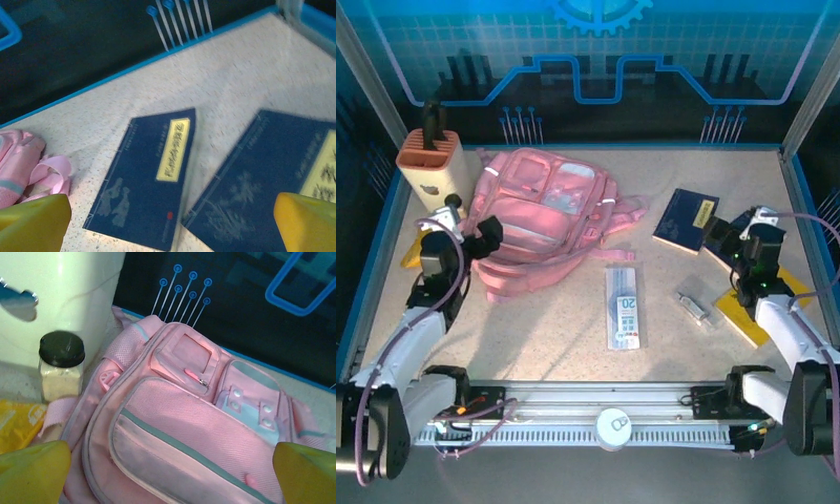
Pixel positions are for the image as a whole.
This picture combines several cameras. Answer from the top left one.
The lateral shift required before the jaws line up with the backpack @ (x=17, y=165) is 24 centimeters left.
